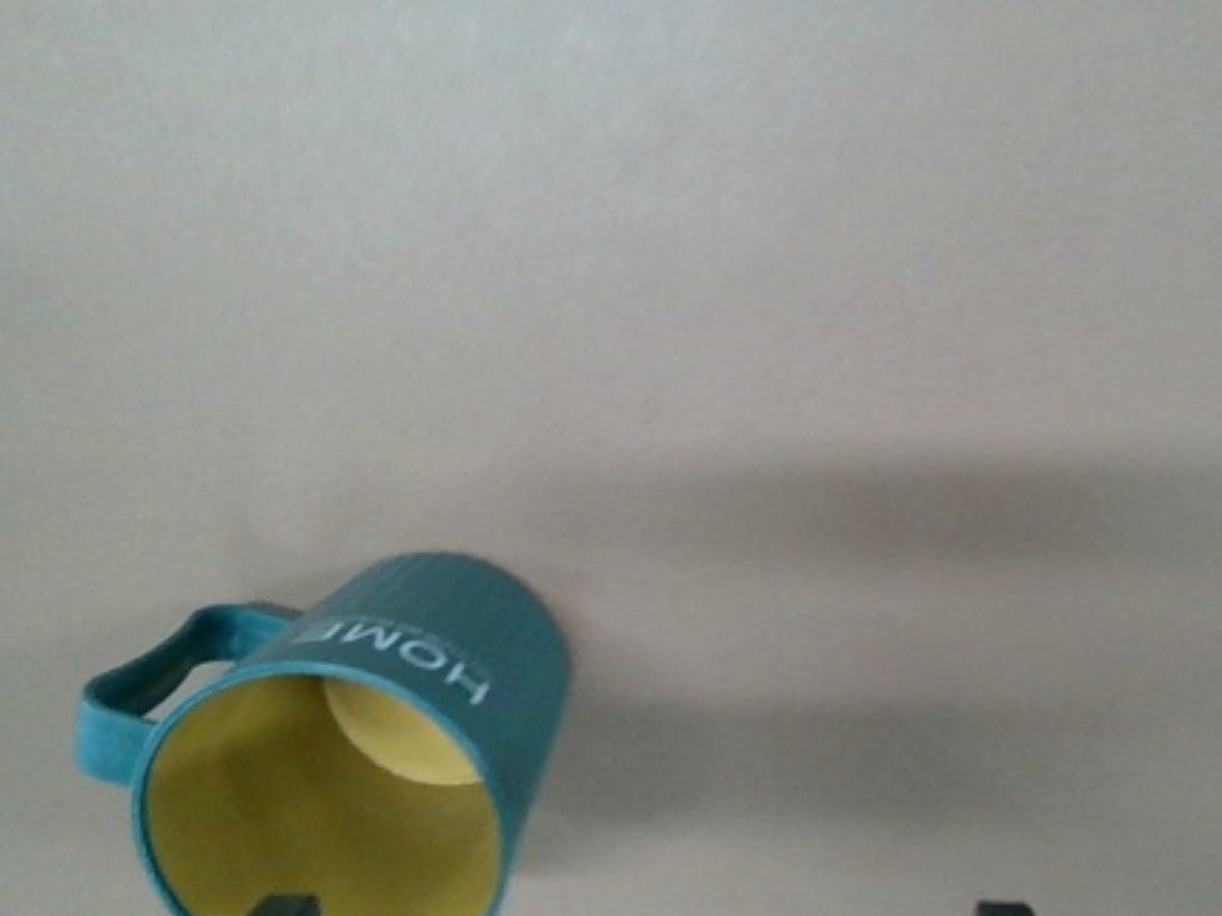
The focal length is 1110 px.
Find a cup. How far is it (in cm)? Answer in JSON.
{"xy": [362, 759], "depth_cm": 33.1}
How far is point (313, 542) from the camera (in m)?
0.321
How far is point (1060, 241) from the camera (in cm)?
29.4
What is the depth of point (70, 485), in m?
0.319
